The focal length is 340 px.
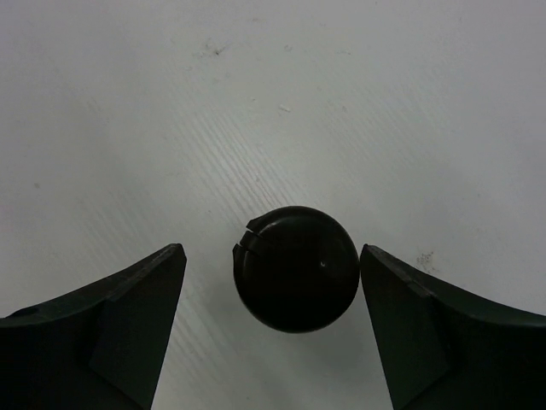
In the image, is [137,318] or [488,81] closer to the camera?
[137,318]

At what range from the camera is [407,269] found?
10.7cm

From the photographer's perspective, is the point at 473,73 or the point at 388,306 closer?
the point at 388,306

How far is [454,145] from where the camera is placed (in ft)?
0.713

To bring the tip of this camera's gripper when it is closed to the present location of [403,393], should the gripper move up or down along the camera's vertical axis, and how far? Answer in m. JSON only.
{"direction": "down", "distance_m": 0.035}

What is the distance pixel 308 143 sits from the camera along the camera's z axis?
216 millimetres

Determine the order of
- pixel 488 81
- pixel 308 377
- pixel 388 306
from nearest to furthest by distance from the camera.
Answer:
pixel 388 306, pixel 308 377, pixel 488 81

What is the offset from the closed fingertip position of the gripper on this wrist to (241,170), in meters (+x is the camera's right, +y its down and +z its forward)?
(-0.018, -0.042, 0.065)

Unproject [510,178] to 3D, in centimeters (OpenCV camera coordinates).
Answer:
(15.6, -1.6, 21.6)

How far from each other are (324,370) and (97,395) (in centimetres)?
15.2

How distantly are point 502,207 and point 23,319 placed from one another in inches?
9.78

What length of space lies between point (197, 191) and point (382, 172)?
0.388 ft

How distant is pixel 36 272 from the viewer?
0.673 feet

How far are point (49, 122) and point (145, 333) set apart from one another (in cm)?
17.6

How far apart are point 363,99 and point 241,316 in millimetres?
159

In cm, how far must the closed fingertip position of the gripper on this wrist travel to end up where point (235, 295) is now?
7.0

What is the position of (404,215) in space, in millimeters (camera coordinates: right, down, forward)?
(85, 8, 212)

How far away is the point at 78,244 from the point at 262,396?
0.146m

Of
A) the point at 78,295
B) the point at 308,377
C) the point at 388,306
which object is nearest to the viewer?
the point at 78,295

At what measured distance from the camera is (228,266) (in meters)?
0.207

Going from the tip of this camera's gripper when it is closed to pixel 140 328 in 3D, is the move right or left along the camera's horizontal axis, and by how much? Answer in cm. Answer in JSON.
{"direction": "left", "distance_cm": 4.1}

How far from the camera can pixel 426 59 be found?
22.3cm

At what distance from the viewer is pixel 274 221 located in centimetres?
10.8

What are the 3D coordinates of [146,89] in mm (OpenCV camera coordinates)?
(-81, -75, 218)

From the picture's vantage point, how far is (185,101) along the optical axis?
0.218 metres

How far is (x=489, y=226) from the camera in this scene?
21.2 cm

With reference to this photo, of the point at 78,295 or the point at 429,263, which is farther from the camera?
the point at 429,263
